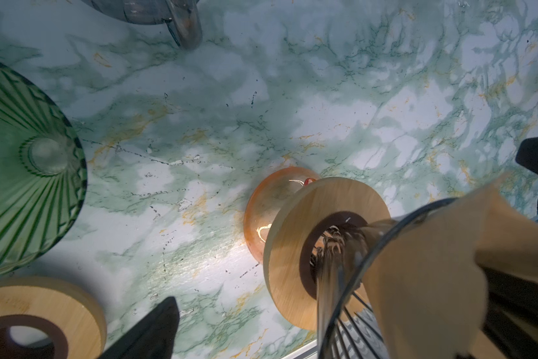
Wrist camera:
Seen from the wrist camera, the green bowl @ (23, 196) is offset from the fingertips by 165 mm left.
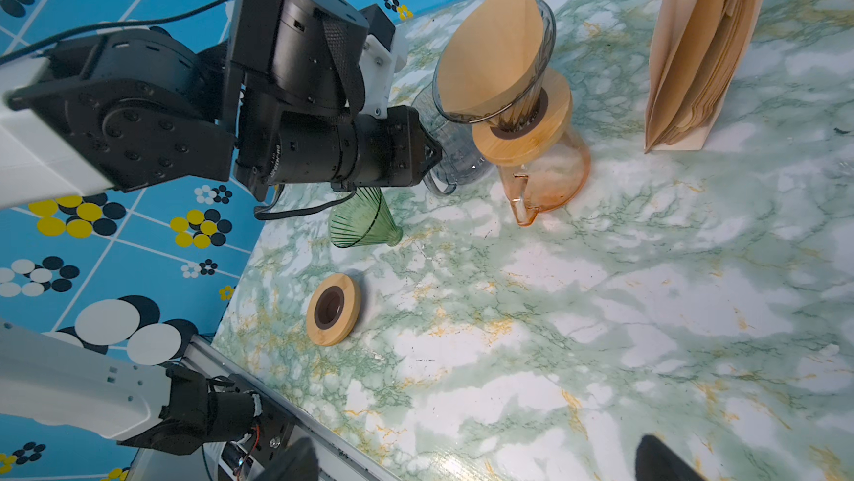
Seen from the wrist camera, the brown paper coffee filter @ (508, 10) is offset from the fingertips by 30 mm right.
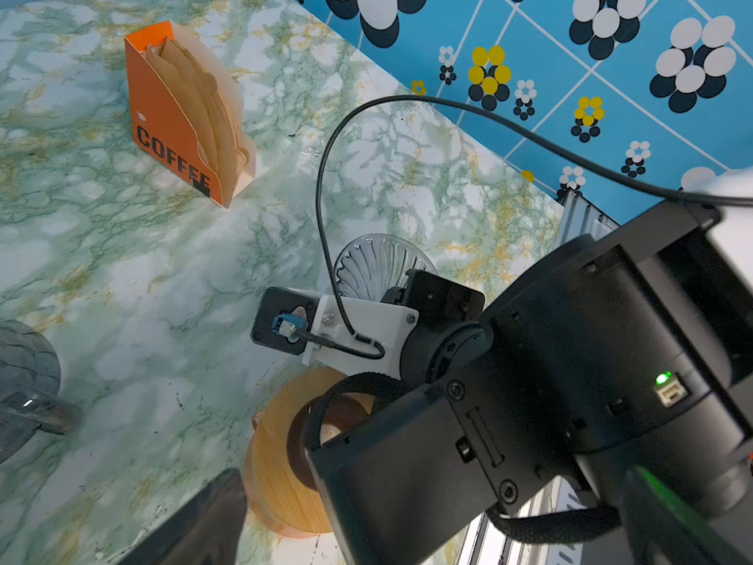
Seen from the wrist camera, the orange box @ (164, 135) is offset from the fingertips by 264 mm left.
